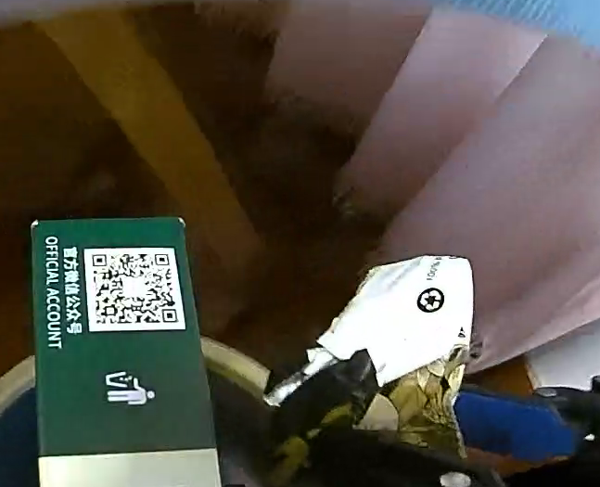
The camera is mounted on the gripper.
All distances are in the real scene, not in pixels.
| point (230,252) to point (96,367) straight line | 15 inches |
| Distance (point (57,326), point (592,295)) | 19 inches |
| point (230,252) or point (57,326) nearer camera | point (57,326) |
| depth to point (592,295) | 18 inches |
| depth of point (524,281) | 20 inches |
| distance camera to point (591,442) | 6 inches |
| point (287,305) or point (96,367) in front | point (96,367) |
